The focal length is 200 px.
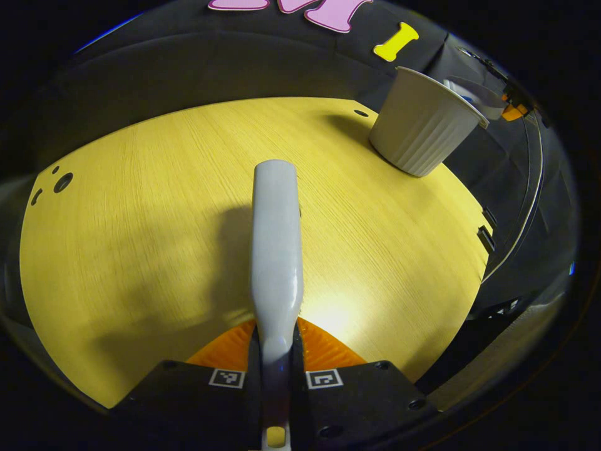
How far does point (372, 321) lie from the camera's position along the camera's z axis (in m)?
0.199

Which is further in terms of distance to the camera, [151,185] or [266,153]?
[266,153]

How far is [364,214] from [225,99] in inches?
17.50

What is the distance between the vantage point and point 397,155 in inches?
14.05

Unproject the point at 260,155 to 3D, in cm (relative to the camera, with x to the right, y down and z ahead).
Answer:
(-6.1, -12.8, 29.6)

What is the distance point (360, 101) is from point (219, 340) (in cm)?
90.1

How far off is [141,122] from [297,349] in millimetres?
532

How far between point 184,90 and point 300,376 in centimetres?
52.1

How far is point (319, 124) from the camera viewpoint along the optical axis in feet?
1.334

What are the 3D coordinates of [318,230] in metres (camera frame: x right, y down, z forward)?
(0.022, 0.007, 0.246)

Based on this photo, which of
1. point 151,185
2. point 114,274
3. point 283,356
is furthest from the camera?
point 151,185

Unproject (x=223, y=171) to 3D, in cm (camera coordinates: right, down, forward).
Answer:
(-10.6, -8.8, 25.8)

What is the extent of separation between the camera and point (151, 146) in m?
0.253

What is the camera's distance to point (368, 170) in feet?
1.148

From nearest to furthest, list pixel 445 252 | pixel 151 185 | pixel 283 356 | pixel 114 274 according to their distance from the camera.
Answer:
pixel 283 356, pixel 114 274, pixel 151 185, pixel 445 252

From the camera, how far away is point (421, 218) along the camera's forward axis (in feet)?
1.050

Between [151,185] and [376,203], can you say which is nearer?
[151,185]

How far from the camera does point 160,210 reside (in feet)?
0.656

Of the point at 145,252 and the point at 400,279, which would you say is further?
the point at 400,279

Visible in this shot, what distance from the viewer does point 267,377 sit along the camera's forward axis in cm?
7.9

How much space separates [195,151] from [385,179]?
34.2cm

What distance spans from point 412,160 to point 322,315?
36.6 cm

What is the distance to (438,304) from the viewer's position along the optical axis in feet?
0.773
